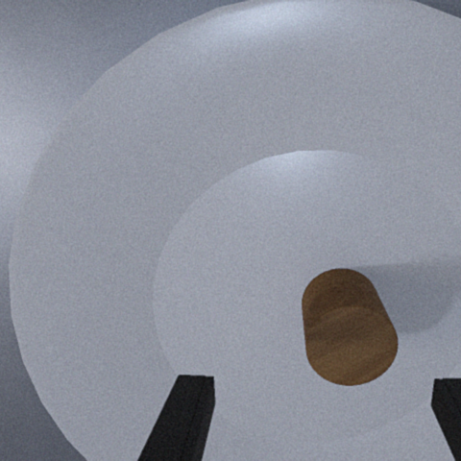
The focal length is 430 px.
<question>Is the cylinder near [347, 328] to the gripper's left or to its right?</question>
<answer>right</answer>
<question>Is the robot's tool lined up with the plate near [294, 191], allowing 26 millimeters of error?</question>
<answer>no</answer>
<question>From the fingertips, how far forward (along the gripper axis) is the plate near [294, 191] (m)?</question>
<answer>0.065 meters</answer>
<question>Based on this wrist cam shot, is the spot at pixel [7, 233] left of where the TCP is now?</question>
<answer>yes</answer>
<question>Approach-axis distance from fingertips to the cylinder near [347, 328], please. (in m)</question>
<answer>0.031 meters</answer>
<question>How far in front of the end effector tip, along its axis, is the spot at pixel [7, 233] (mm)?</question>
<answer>66 millimeters</answer>
